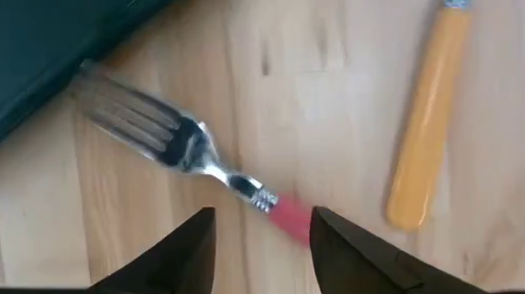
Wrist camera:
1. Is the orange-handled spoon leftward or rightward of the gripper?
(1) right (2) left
1
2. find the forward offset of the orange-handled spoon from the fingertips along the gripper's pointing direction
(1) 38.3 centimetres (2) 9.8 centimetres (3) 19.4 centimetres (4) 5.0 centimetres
4
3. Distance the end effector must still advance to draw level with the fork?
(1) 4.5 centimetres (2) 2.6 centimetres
1
